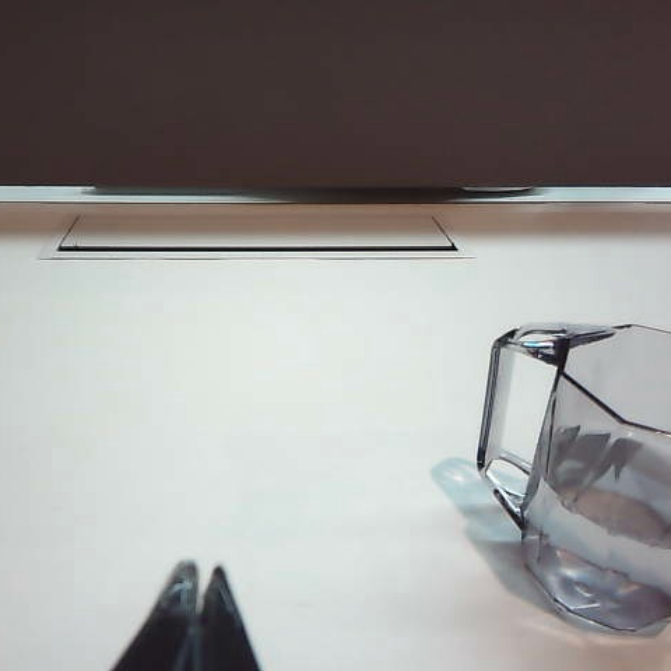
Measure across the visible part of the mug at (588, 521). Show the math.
True span ≈ 12.4 cm
Edge pixels: (588, 326), (588, 628)
Apparent span = 628 - 326 = 302 px
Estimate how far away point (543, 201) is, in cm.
72.1
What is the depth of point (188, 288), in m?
0.526
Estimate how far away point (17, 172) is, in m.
0.670
